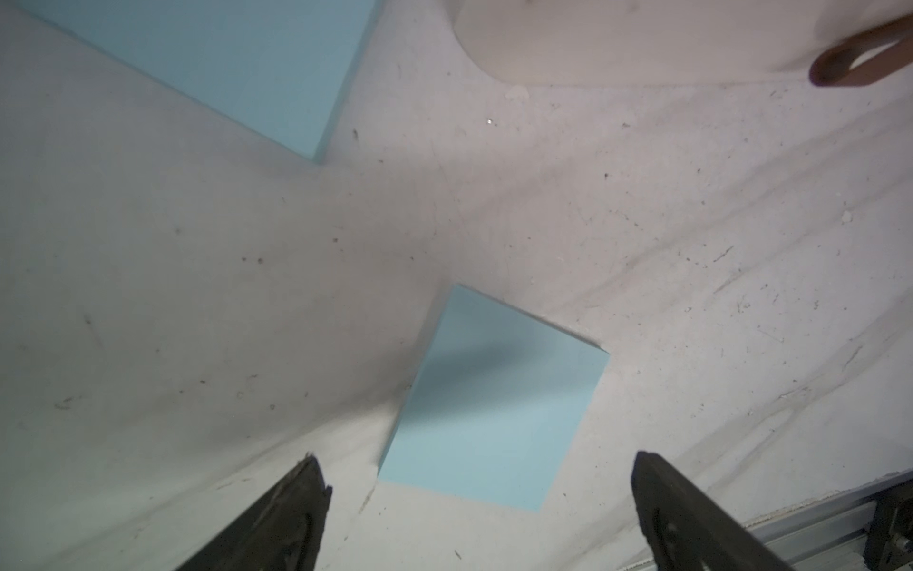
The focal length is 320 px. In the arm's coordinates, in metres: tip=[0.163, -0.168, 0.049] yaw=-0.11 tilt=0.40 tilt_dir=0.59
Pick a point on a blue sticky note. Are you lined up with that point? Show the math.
Blue sticky note: pixel (505, 383)
Going straight down, the gripper lands at: (444, 402)
Error right in the image ≈ 0.026 m
Error up in the image ≈ 0.003 m
Image right, in the arm's axes = (cos(yaw), sin(yaw)) = (cos(-0.11), sin(-0.11)) = (0.994, -0.110)
Image up, in the arm's axes = (-sin(yaw), cos(yaw)) = (0.110, 0.994)
Move = error right · image right + error up · image up = 0.026 · (0.994, -0.110) + 0.003 · (0.110, 0.994) = (0.026, 0.000) m
Target = tip + move = (0.163, -0.168) + (0.026, 0.000) = (0.189, -0.168) m
Length of the move = √(0.026² + 0.000²) = 0.026 m
Lined up (within 0.02 m)? 0.026 ≥ 0.02, so no
